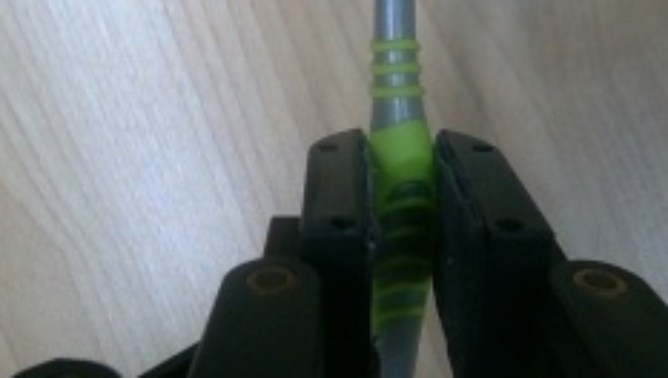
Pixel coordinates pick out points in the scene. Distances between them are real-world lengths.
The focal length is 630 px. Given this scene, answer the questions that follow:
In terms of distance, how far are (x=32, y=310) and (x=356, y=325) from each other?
0.353ft

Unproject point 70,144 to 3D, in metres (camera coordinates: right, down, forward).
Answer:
(-0.062, -0.011, 0.147)

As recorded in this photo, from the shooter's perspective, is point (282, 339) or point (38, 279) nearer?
point (282, 339)

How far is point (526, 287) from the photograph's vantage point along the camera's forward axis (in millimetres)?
77

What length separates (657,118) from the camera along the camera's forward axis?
14.4 cm

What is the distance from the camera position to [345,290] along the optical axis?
7.8cm

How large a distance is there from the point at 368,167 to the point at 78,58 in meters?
0.084

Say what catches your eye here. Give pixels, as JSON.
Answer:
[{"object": "grey toothbrush", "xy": [394, 30]}]

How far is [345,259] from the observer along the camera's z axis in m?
0.077

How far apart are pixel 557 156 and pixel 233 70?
0.078 m

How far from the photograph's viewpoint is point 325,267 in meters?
0.077

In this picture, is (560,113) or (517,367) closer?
(517,367)

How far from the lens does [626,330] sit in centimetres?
6.4

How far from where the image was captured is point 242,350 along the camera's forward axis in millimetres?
62

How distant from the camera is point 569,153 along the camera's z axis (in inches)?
5.72

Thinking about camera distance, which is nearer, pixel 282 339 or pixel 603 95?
pixel 282 339

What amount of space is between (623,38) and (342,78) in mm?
65

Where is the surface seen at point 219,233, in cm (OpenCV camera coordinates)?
(-2.7, 1.0, 15.0)
